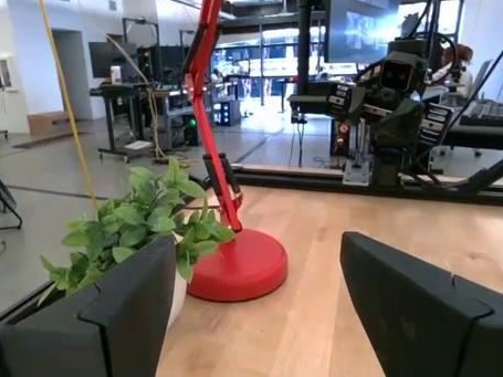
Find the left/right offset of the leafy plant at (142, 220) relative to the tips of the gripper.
7.7 centimetres left.
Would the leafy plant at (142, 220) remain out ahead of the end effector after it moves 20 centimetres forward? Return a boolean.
False
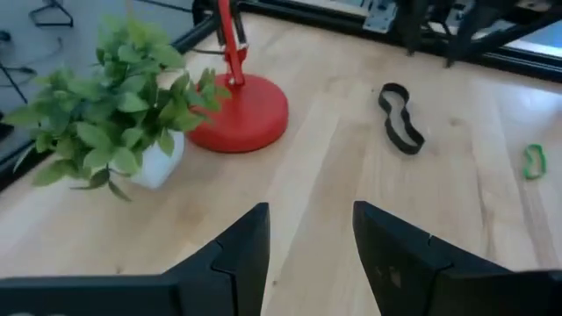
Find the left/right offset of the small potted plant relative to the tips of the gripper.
14.1 centimetres left.
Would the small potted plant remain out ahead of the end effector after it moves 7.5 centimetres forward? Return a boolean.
True
